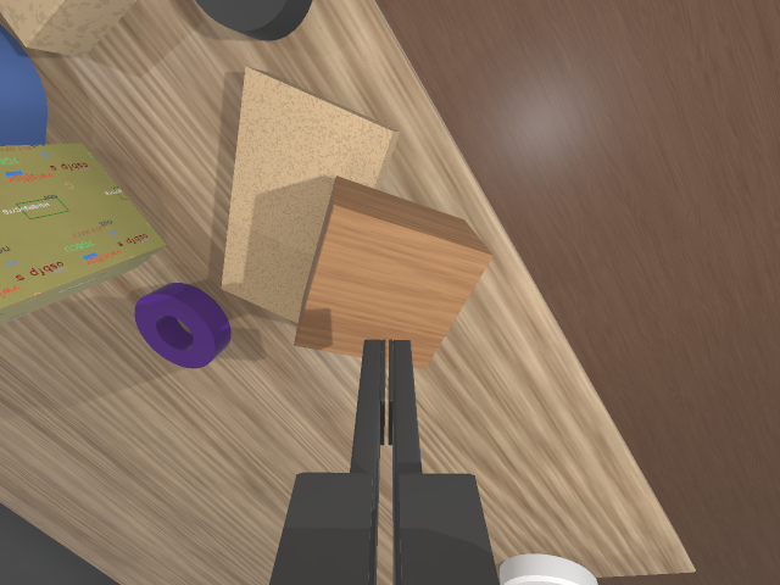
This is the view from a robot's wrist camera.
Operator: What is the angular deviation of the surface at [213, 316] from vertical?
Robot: 0 degrees
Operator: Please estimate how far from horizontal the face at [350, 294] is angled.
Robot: 20 degrees
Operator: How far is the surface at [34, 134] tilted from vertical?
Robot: 0 degrees
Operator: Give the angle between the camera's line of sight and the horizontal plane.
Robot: 60 degrees
